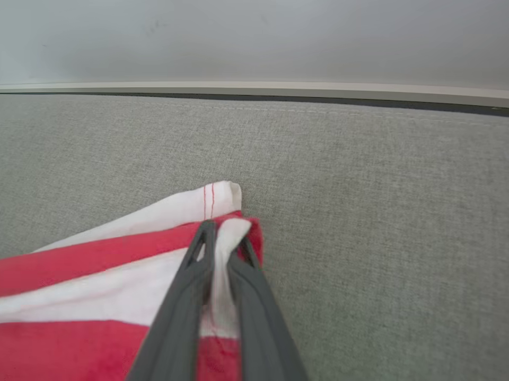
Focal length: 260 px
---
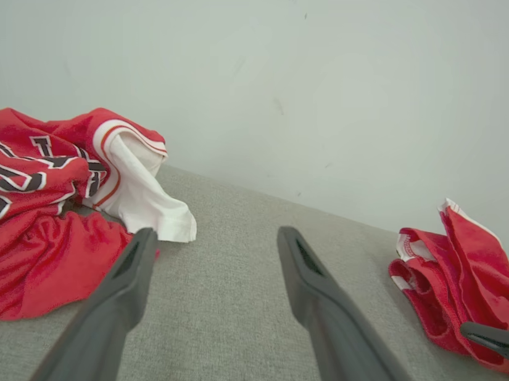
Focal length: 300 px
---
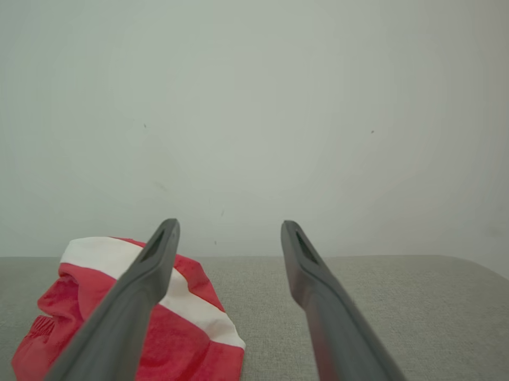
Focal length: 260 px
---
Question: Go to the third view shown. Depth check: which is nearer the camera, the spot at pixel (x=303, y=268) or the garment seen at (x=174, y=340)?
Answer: The spot at pixel (x=303, y=268).

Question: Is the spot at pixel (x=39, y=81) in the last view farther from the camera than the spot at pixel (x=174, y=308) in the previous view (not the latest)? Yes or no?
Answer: Yes.

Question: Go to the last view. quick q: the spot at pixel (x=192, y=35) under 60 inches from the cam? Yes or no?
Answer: Yes.

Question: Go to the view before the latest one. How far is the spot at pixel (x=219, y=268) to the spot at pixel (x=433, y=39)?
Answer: Roughly 26.2 inches.

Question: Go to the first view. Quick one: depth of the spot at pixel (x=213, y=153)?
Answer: Roughly 6.1 inches.

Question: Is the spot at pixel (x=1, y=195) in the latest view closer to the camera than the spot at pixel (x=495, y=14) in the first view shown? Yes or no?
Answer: No.

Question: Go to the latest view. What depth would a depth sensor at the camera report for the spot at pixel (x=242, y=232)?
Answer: Roughly 28.9 inches.

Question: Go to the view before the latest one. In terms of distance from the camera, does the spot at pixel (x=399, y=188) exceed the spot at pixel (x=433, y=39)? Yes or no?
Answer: Yes.

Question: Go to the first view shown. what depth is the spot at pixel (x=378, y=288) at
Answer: Roughly 4.2 inches.

